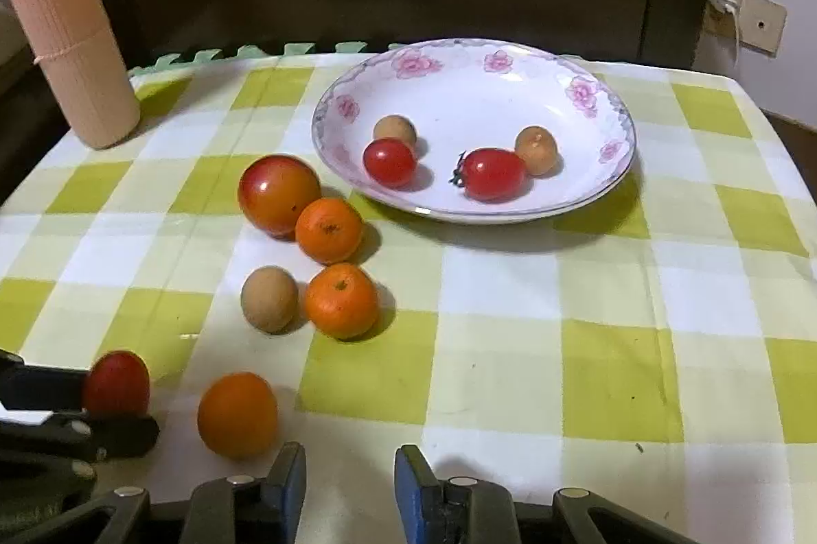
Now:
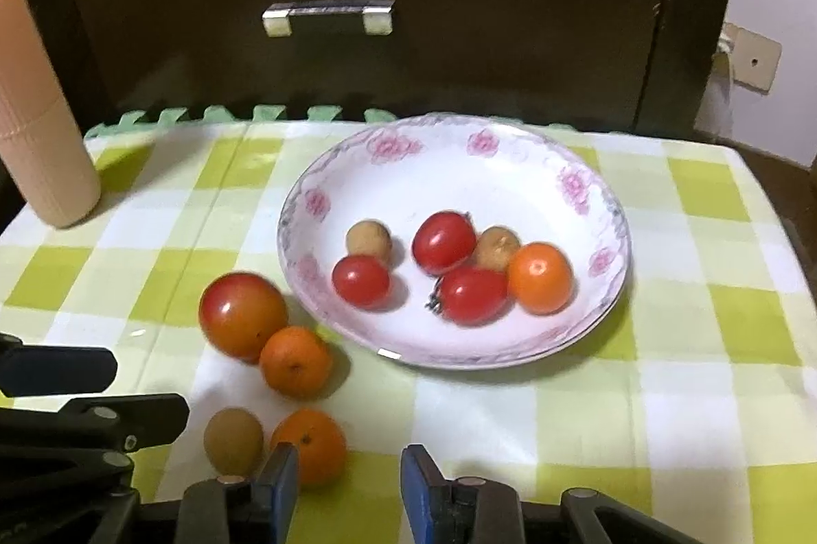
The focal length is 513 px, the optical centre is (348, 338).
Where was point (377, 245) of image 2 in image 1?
[404, 131]
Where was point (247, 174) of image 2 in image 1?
[280, 95]
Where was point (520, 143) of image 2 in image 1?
[533, 61]
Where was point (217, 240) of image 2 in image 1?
[254, 146]
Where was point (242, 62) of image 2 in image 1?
[274, 3]
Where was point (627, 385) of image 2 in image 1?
[641, 258]
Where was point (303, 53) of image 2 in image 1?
out of view
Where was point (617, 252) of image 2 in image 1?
[624, 140]
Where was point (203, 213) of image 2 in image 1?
[240, 127]
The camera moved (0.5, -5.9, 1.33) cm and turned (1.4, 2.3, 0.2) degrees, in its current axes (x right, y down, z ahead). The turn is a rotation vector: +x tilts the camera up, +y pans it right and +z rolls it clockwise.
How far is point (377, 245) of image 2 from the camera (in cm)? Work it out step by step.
In image 1: (404, 131)
Lens distortion: too large to triangulate
Depth: about 25.7 cm
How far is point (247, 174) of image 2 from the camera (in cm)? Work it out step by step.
In image 1: (280, 95)
Lens distortion: too large to triangulate
Depth: about 34.2 cm
